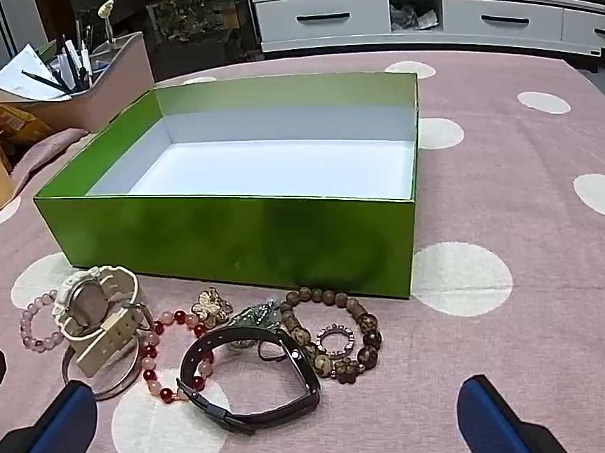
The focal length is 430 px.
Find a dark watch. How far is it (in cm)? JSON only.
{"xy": [248, 424], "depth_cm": 20.8}
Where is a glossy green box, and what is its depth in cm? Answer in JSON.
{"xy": [302, 137], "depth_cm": 42.4}
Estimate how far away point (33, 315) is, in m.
0.305
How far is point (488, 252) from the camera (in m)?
0.276
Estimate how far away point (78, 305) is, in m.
0.260
